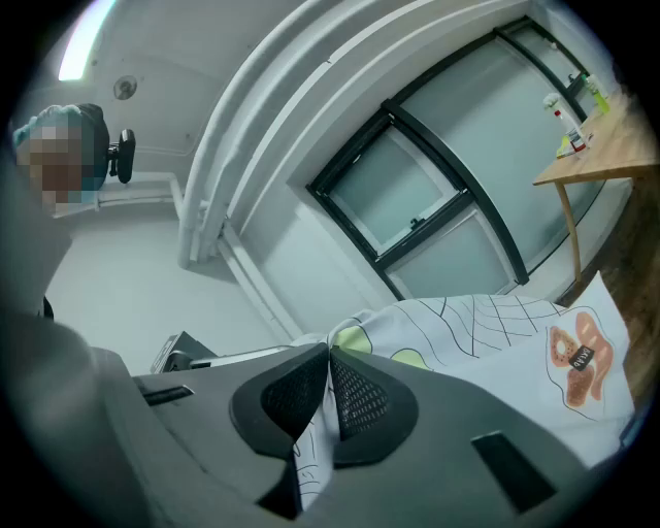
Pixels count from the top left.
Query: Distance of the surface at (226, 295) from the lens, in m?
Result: About 1.334 metres.
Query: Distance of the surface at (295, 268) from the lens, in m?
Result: About 1.198 metres.
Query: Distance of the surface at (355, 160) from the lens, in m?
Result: About 1.046 metres.
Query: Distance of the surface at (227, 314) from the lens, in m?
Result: About 1.235 metres.
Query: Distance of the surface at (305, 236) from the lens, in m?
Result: About 1.083 metres.
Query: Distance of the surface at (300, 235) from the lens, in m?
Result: About 1.098 metres.
